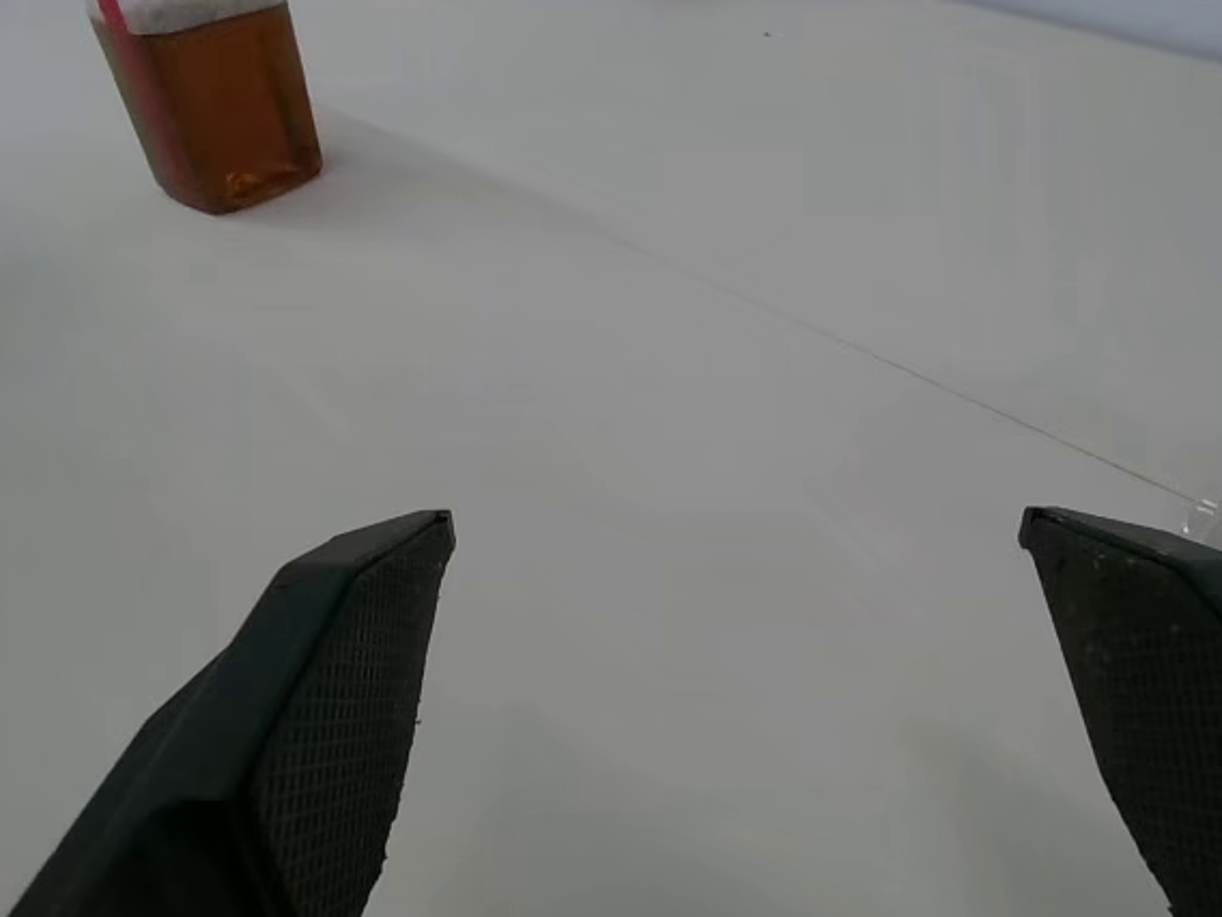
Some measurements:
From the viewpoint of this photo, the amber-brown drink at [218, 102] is 29.5 cm away.
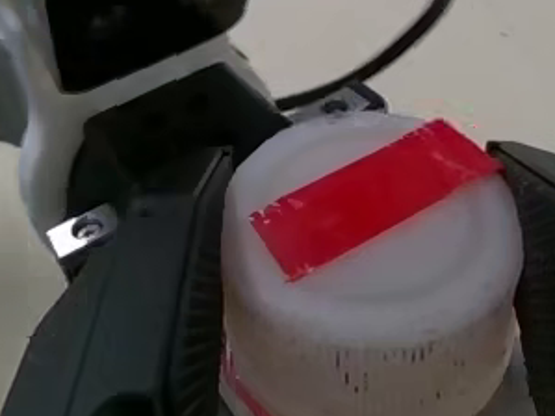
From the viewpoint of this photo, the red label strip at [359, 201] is 9.0 cm away.
